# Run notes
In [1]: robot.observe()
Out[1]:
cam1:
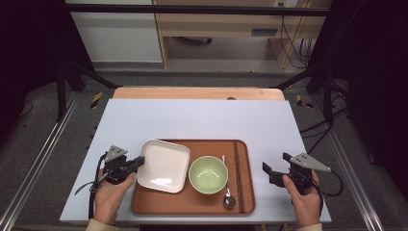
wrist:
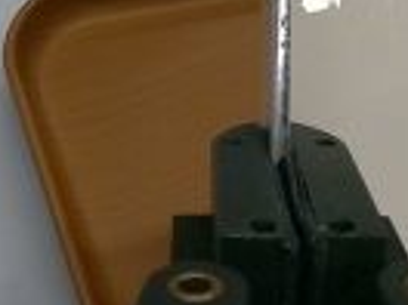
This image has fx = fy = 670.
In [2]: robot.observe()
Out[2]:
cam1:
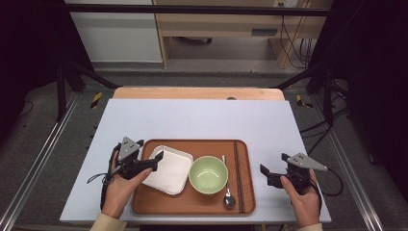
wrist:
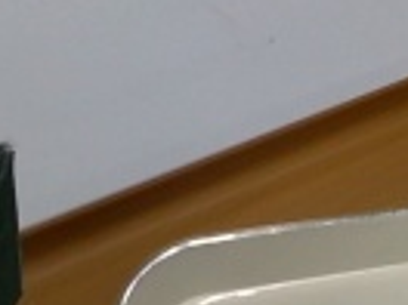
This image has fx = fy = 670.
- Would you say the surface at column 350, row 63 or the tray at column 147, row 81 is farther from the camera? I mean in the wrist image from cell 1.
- the tray at column 147, row 81
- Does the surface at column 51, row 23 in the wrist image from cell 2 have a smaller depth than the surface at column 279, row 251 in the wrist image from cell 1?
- no
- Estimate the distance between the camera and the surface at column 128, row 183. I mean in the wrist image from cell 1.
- 179 millimeters
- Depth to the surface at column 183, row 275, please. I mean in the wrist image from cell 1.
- 74 millimeters
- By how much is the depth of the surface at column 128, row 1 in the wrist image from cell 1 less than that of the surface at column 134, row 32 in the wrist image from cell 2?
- 92 millimeters
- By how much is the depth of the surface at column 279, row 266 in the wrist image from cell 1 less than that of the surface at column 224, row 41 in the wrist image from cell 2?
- 220 millimeters
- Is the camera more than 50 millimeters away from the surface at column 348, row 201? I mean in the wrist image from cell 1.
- yes
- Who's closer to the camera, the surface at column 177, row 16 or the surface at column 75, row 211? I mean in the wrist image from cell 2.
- the surface at column 75, row 211
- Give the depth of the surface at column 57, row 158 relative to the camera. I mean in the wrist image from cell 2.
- 245 millimeters
